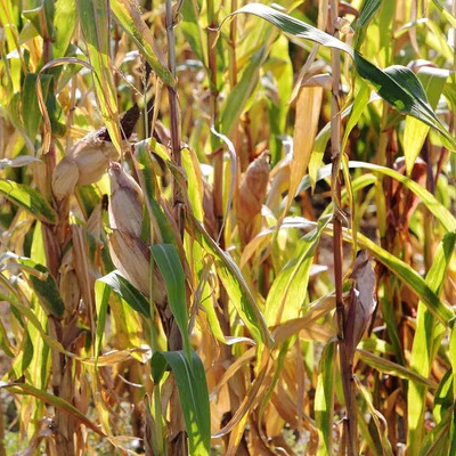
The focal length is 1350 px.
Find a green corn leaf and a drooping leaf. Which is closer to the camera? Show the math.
Green corn leaf: pixel (406, 184), depth: about 311.6 cm
Drooping leaf: pixel (173, 287), depth: about 255.4 cm
Compare the depths: 255.4 < 311.6
Closer: drooping leaf
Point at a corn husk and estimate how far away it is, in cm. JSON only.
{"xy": [252, 197], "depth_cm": 332.1}
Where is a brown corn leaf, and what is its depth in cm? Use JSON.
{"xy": [304, 133], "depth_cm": 282.5}
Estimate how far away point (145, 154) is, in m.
2.652
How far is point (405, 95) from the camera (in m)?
2.521
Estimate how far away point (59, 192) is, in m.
2.987
